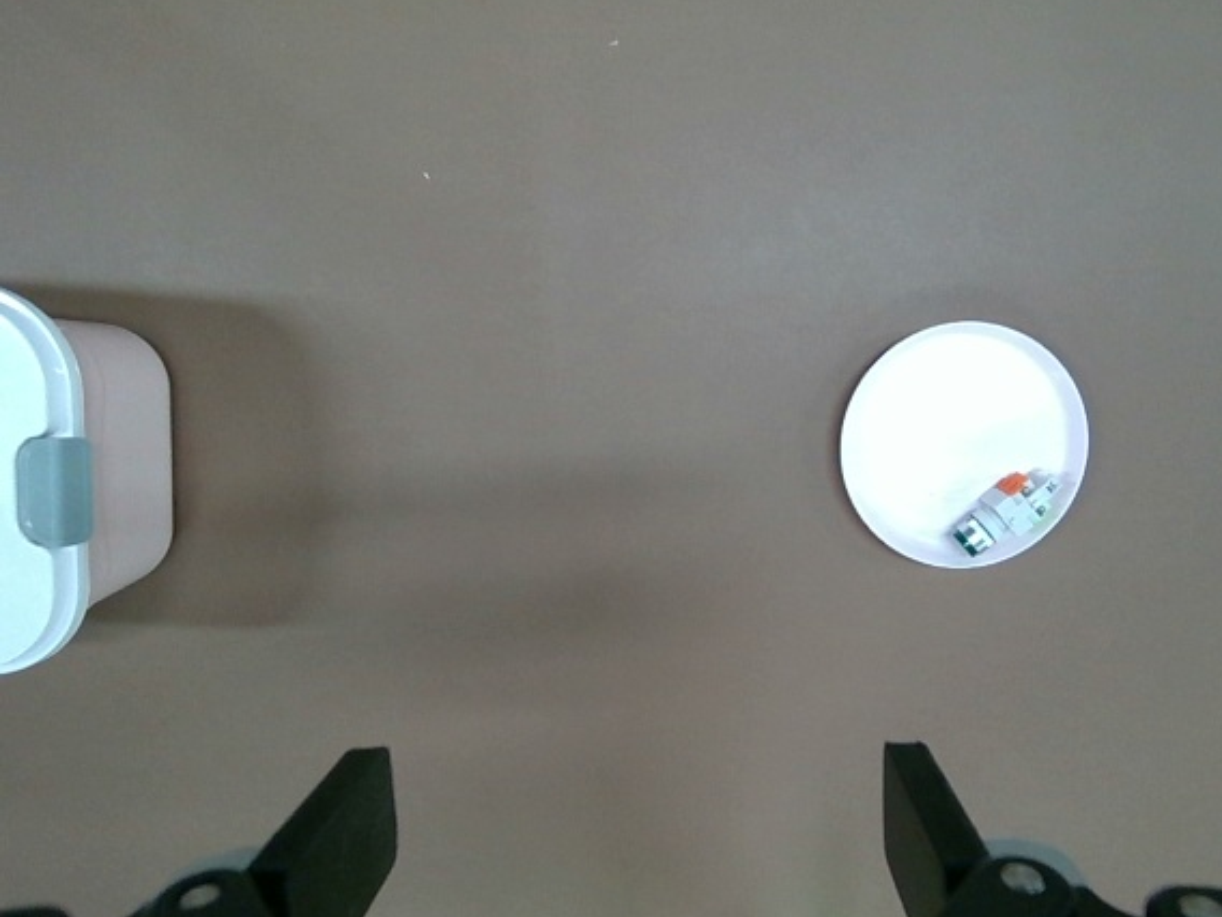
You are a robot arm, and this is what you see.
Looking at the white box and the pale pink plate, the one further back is the pale pink plate.
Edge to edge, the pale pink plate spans 19 centimeters.
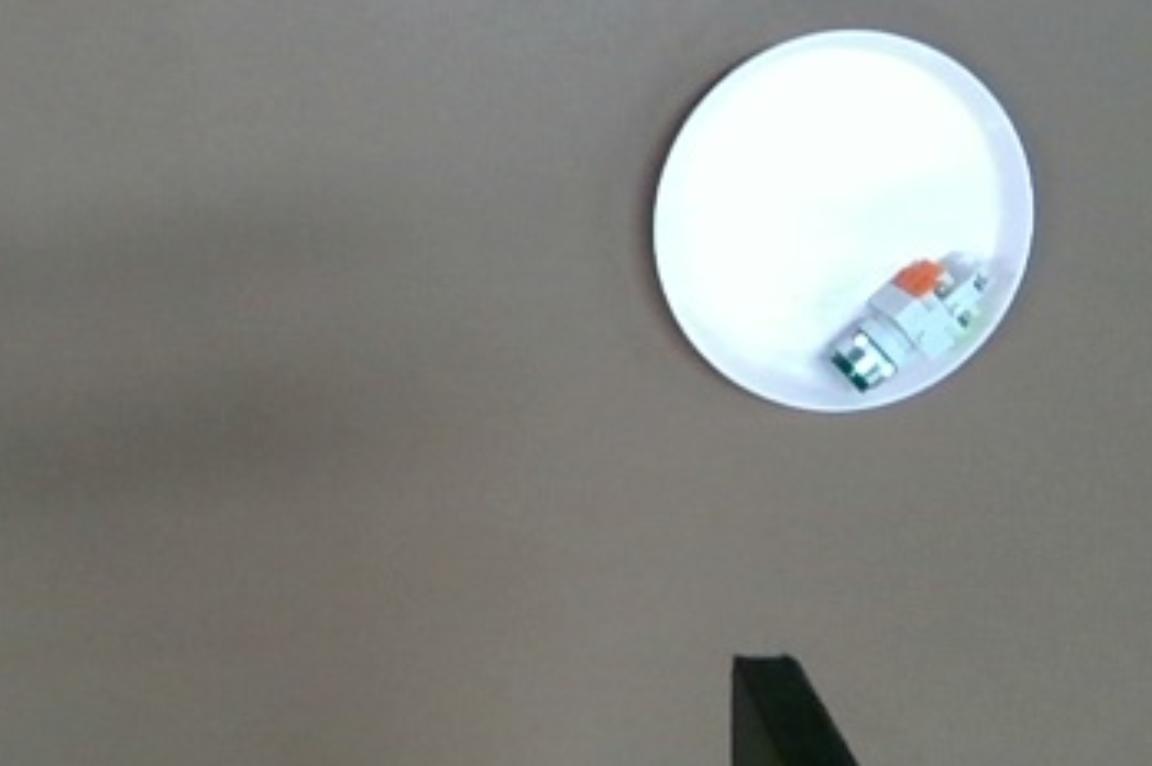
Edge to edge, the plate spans 19 centimeters.
